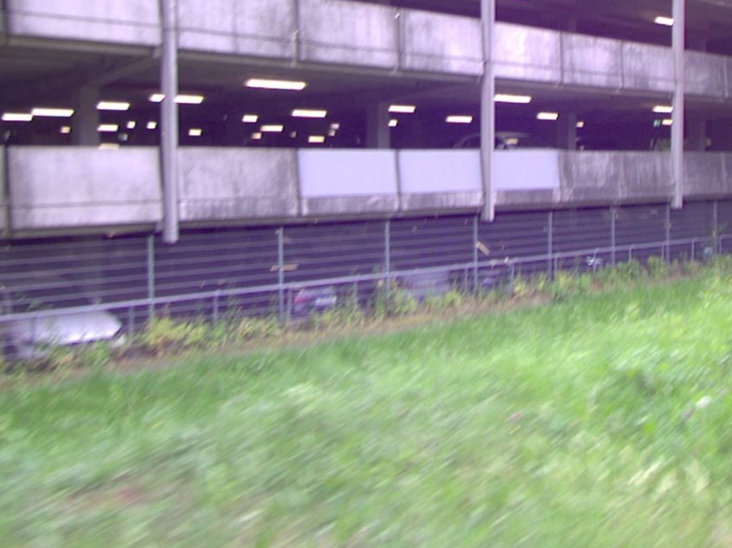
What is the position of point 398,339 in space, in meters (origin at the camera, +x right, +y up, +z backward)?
(0.57, -1.04, -14.73)

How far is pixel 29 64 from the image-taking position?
54.8 feet

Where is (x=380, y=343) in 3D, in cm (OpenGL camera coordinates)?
(26, -108, -1425)

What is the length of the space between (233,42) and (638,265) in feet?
41.7

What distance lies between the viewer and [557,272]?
2095 centimetres

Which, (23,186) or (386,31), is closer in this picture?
(23,186)

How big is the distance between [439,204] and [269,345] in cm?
503

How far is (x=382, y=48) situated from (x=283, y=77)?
237 cm

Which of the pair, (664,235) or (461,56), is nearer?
(461,56)

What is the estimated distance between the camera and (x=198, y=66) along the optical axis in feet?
56.5

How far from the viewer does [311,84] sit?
800 inches

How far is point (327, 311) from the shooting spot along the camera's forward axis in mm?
17519

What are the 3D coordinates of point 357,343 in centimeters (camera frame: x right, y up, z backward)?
(-11, -103, -1375)

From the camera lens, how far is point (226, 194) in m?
15.6

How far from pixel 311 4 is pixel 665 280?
1216 cm

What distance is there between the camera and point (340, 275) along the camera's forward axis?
20.7 m

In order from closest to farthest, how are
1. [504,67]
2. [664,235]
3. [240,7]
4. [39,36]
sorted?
[39,36]
[240,7]
[504,67]
[664,235]

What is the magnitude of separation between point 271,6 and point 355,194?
385cm

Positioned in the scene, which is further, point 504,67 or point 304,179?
point 504,67

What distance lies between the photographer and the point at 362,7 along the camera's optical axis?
16.9m

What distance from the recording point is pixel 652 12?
1090 inches

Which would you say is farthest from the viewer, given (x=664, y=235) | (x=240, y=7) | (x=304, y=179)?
(x=664, y=235)

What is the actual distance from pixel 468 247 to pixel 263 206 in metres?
5.33
